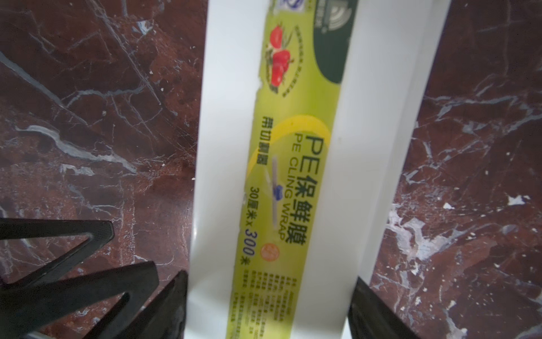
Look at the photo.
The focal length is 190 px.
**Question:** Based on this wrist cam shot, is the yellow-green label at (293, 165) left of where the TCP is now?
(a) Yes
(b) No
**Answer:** (b)

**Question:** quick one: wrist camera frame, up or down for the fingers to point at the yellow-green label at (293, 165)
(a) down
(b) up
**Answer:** (b)

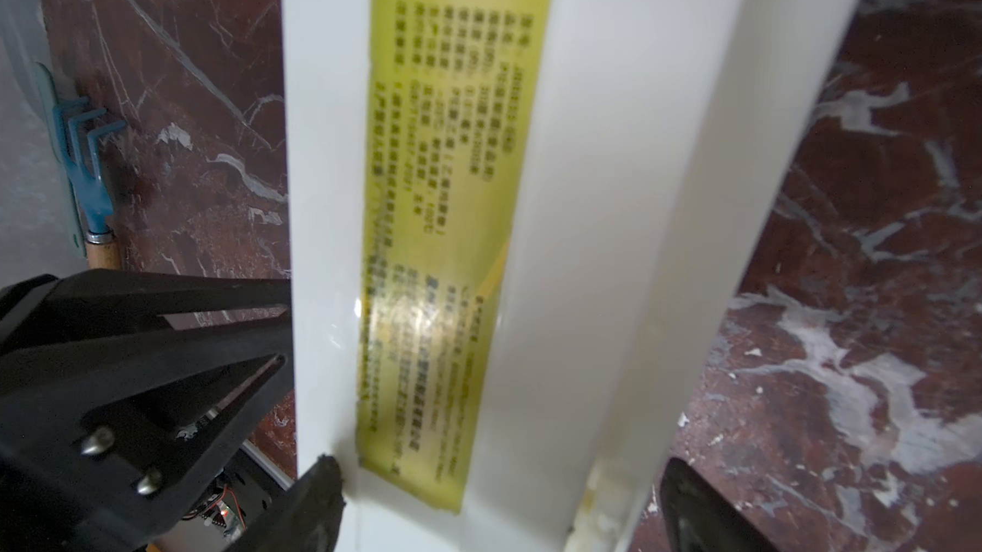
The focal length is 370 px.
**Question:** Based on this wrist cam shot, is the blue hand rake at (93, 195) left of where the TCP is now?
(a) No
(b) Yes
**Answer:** (b)

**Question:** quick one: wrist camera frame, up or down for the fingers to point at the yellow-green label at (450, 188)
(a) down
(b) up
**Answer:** (b)

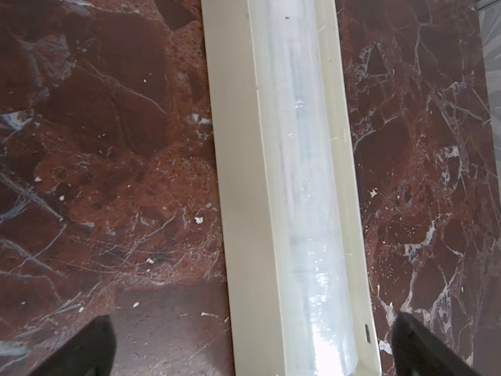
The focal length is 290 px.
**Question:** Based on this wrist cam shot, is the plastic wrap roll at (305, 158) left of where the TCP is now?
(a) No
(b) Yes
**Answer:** (a)

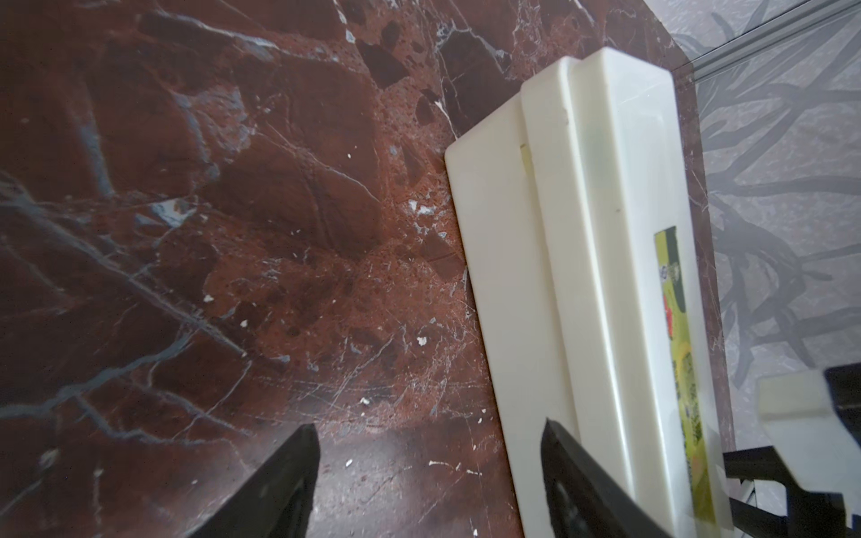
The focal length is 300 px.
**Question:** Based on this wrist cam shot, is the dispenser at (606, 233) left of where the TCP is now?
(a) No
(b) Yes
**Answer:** (a)

